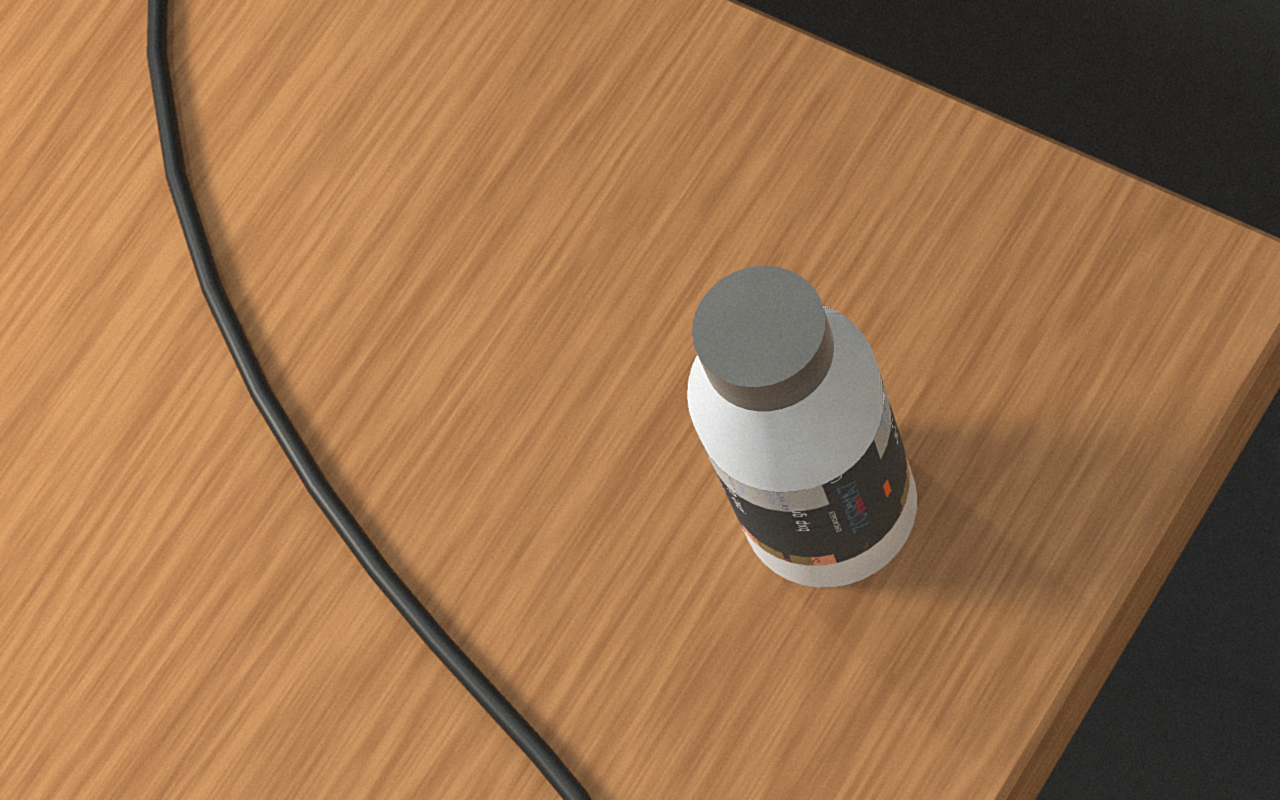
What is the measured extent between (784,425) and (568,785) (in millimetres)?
118

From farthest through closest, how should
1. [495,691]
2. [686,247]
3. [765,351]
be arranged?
1. [686,247]
2. [495,691]
3. [765,351]

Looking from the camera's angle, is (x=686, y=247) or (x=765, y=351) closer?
(x=765, y=351)

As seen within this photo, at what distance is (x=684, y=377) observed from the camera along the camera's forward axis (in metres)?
0.760

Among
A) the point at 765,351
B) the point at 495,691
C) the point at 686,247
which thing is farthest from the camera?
the point at 686,247

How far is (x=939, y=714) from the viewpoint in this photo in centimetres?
70.6

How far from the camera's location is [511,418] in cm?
76.5

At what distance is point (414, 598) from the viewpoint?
744mm

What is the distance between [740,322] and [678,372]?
0.380 ft

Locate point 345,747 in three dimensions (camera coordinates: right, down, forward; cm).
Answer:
(-7.5, 8.8, 73.6)

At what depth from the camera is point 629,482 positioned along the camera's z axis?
750mm

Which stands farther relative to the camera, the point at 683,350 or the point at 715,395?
the point at 683,350

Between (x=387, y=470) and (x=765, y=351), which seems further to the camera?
(x=387, y=470)

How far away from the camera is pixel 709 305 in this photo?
649 mm

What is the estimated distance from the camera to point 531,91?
80.7 cm

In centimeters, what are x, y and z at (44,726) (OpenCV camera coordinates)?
(-15.5, 8.5, 75.6)

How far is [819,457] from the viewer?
66.1 cm

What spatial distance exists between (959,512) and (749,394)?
0.106 m

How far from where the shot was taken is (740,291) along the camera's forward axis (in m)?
0.649

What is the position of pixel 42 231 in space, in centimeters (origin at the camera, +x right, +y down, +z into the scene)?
(-16.9, -4.8, 82.2)

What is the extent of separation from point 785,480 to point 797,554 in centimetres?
4.6

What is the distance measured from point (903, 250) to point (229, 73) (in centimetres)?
20.6

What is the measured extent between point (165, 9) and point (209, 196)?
6.4cm
